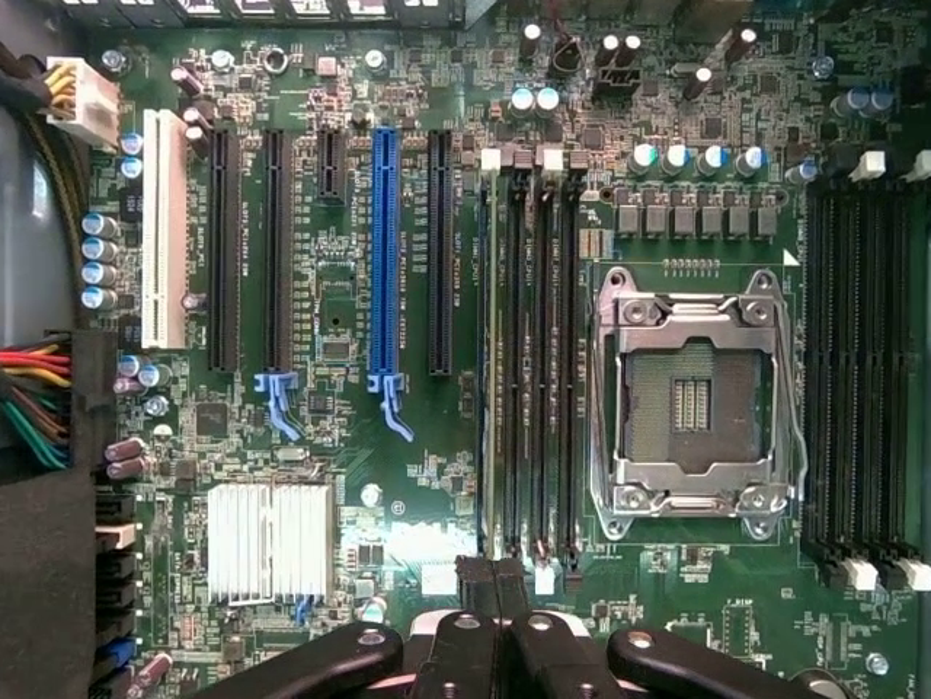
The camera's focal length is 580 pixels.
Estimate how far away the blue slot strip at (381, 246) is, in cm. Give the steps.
Physical size ≈ 10.9 cm
Edge pixels: (375, 129), (391, 428)
Apparent size = √((391 − 375)² + (428 − 129)²) = 299 px
Depth = focal length × physical size ÷ apparent size = 580 × 10.9 ÷ 299 = 21.1 cm
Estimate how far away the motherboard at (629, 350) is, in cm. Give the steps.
Physical size ≈ 30.7 cm
Edge pixels: (121, 349), (917, 351)
Apparent size = √((917 − 121)² + (351 − 349)²) = 796 px
Depth = focal length × physical size ÷ apparent size = 580 × 30.7 ÷ 796 = 22.4 cm
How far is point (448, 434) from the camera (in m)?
0.22
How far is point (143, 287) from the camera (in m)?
0.20
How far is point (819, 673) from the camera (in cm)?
22.0
